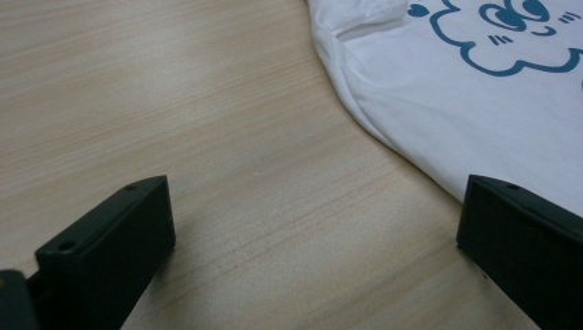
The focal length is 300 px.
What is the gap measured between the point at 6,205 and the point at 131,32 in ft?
0.340

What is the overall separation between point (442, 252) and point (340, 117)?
0.064 m

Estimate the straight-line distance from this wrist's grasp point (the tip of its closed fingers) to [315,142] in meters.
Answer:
0.018

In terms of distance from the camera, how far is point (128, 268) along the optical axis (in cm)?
6.5

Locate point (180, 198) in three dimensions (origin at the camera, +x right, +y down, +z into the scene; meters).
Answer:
(-0.039, 0.012, 0.106)

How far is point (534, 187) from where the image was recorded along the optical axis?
10.7 centimetres

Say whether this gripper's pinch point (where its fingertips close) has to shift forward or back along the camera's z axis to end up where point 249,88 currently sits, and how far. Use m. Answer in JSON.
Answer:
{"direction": "forward", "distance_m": 0.023}

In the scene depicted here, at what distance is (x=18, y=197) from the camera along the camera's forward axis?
0.106 m

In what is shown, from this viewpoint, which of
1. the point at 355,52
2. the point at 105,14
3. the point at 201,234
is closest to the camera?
the point at 201,234

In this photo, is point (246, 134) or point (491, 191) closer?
point (491, 191)

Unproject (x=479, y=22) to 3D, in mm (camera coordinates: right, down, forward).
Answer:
(102, -78, 161)

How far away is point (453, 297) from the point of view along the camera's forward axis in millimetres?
89

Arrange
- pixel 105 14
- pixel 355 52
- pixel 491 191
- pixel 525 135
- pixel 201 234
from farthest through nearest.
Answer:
pixel 105 14 → pixel 355 52 → pixel 525 135 → pixel 201 234 → pixel 491 191

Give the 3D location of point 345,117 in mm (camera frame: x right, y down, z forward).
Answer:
(23, -20, 128)

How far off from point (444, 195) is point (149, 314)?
0.104m

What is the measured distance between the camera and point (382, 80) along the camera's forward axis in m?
0.138

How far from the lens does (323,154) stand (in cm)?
11.7

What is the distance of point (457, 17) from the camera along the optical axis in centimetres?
16.4

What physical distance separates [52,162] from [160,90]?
51 millimetres

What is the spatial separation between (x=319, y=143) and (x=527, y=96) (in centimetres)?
9.7

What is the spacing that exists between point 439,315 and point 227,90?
0.117 metres

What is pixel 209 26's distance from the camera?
0.534 ft

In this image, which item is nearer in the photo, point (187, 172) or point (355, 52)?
point (187, 172)

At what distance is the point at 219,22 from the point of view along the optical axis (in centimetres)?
16.5

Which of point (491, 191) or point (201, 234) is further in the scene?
point (201, 234)

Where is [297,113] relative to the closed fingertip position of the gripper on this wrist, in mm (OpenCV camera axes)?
(-7, -30, 15)

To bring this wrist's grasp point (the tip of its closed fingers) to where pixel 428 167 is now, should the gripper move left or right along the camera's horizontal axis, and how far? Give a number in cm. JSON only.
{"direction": "right", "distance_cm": 4.2}
